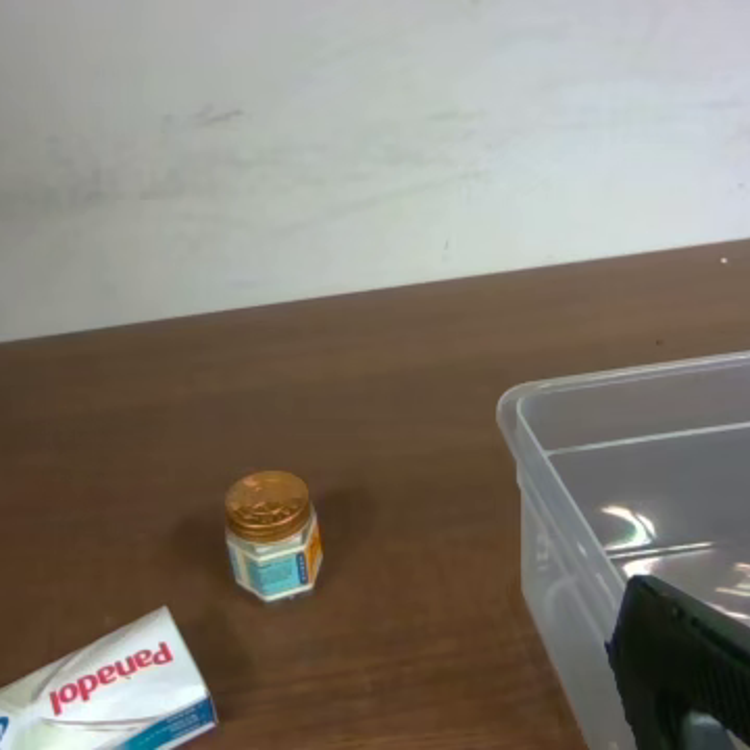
From which side should air be blown at the box at column 117, row 696 to move it away from the photo's middle, left or right? -> Right
Would the NumPy slice img[:, img.shape[1] // 2:] include the box at column 117, row 696? -> No
